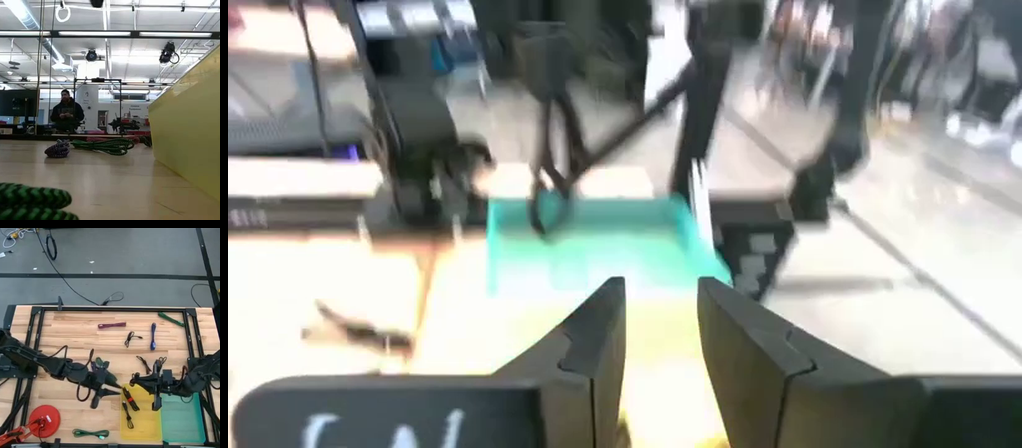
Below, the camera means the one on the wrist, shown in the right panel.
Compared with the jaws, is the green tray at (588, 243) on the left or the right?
Left.
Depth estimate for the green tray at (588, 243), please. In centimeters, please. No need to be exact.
55 centimeters.
